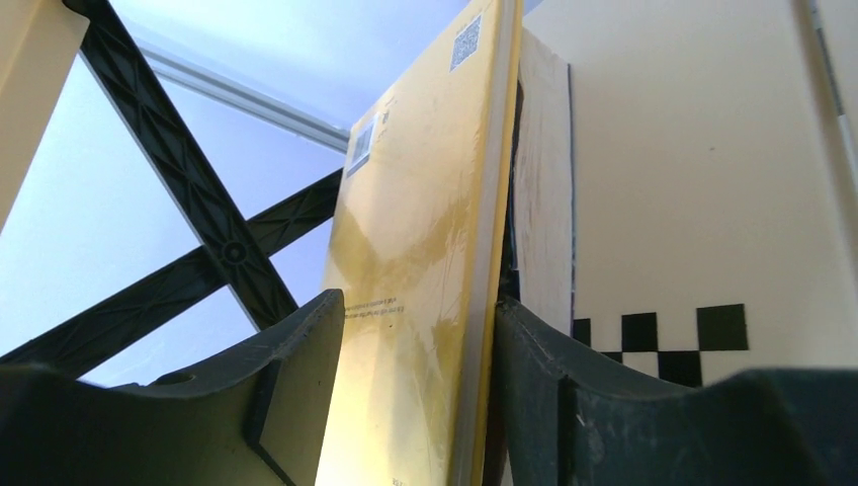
**Question:** What's the straight-line gap from fingertip to the yellow cover at pixel 403,257?
A) 0.07 m
B) 0.02 m
C) 0.14 m
D) 0.04 m
**Answer:** B) 0.02 m

